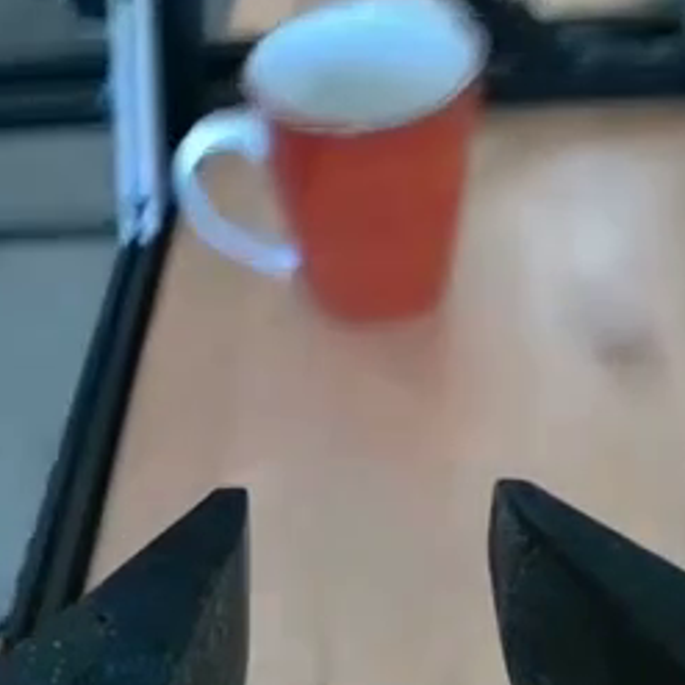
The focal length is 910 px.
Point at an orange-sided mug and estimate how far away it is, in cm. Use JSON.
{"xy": [364, 90], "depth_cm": 34.8}
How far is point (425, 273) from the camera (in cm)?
40.8
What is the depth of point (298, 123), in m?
0.34
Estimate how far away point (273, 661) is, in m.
0.32
